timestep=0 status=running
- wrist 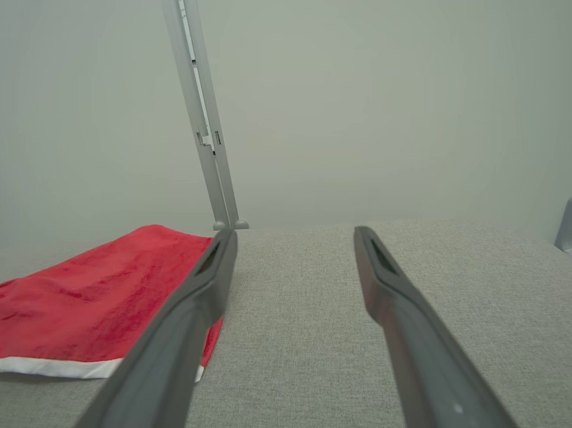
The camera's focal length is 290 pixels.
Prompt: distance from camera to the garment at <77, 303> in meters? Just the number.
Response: 0.310

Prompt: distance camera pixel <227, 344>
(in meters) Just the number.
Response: 0.285

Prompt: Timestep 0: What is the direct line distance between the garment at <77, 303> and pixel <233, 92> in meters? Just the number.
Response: 0.594

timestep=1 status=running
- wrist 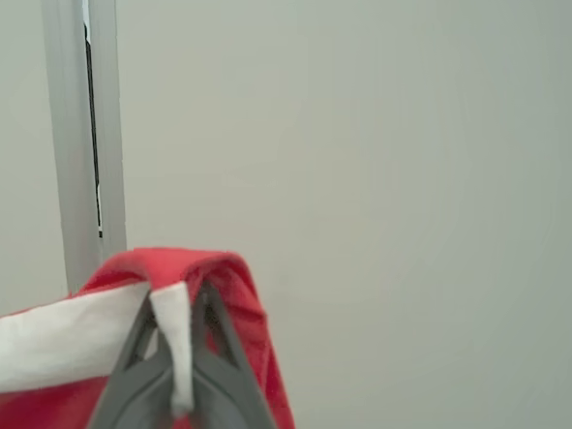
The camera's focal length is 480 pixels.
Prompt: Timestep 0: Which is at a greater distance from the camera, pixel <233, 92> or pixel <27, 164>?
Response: pixel <27, 164>

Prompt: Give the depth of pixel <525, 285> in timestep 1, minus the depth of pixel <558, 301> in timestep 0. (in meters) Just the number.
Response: 0.146

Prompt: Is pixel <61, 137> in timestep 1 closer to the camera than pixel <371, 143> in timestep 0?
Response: yes

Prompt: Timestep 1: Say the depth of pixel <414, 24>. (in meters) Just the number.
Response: 0.414

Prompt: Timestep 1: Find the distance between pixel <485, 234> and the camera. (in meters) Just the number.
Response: 0.434

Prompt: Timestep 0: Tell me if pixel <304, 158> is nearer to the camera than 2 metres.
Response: yes

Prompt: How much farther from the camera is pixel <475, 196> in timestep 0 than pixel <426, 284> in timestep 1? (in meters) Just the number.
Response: 0.344

